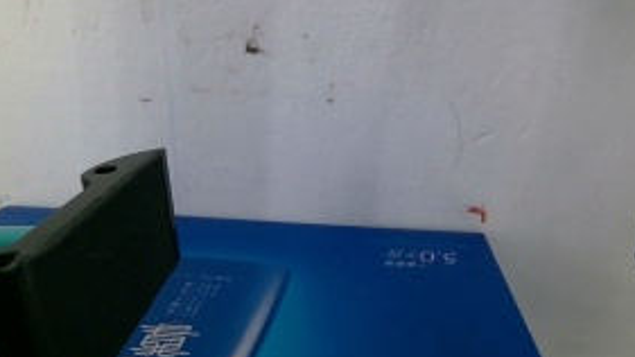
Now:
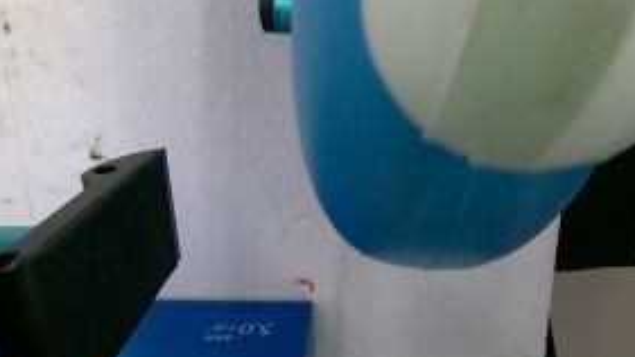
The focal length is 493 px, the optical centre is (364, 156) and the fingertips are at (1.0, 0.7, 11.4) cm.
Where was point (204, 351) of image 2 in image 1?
[383, 279]
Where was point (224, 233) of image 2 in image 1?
[391, 149]
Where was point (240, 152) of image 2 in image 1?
[423, 50]
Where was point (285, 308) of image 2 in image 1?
[463, 237]
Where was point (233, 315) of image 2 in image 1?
[406, 242]
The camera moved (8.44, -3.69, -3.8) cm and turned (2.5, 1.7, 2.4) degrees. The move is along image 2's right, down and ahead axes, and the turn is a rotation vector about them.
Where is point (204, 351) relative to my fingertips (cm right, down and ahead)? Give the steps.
Same point in image 1: (383, 279)
Lens distortion: small
Corrected for the turn = (383, 279) rotated by (-2.5, -1.7, -2.4) degrees = (374, 301)
Shift in x = 374 - 204 = 170 px
Pixels from centre = 374 - 364 = 10 px
Depth = (focal length × move right - pixels from centre × move ahead) / shift = (493 × 8.44 - 10 × (-3.8)) / 170 = (4160.92 - (-38)) / 170 = 4198.92 / 170 = 24.7 cm
Right of the camera ≈ -8.1 cm
Down from the camera ≈ 9.9 cm
From the fingertips = (right, down, depth) - fingertips = (-8.1, 9.9, 24.7) - (1.0, 0.7, 11.4) = (-9.1, 9.2, 13.3) cm
Between the fingers? no
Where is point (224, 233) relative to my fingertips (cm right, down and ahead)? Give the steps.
Same point in image 1: (391, 149)
Lens distortion: small
Corrected for the turn = (391, 149) rotated by (-2.5, -1.7, -2.4) degrees = (376, 170)
Shift in x = 376 - 224 = 152 px
Pixels from centre = 376 - 364 = 12 px
Depth = (focal length × move right - pixels from centre × move ahead) / shift = (493 × 8.44 - 12 × (-3.8)) / 152 = (4160.92 - (-45.6)) / 152 = 4206.52 / 152 = 27.7 cm
Right of the camera = (x - centre x) × depth / focal length = (224 - 364) × 27.7 / 493 = -7.9 cm
Down from the camera = (y - centre y) × depth / focal length = (233 - 156) × 27.7 / 493 = 4.3 cm
From the fingertips = (right, down, depth) - fingertips = (-7.9, 4.3, 27.7) - (1.0, 0.7, 11.4) = (-8.9, 3.6, 16.3) cm
Between the fingers? no
